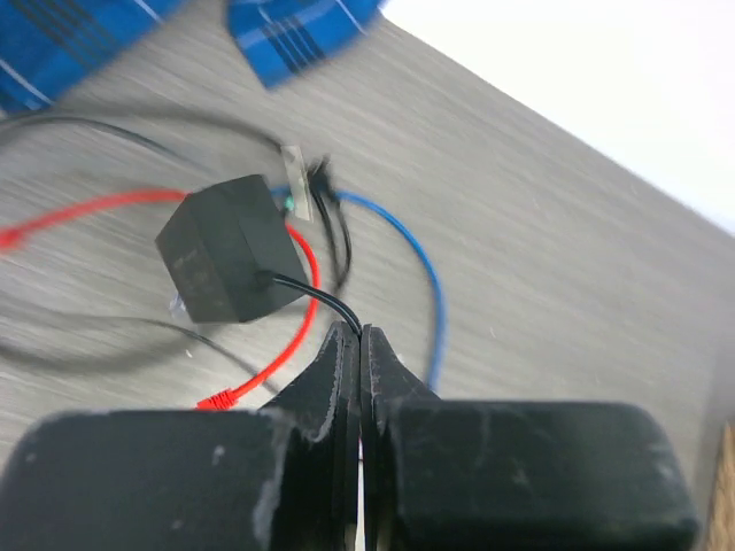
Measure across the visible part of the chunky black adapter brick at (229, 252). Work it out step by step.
Physical span ≈ 8.1 cm
Edges: (202, 190), (258, 318)
Span in the image = sqrt((258 - 202)^2 + (318 - 190)^2) = 140 px
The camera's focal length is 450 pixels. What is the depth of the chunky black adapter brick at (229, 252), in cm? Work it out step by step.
Distance = focal length * physical span / span in the image = 450 * 8.1 / 140 = 26.0 cm
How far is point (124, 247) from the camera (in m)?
0.369
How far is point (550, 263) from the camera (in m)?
0.515
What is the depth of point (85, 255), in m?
0.359
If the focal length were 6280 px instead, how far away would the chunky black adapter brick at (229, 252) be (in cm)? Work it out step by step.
Distance = focal length * physical span / span in the image = 6280 * 8.1 / 140 = 363.3 cm
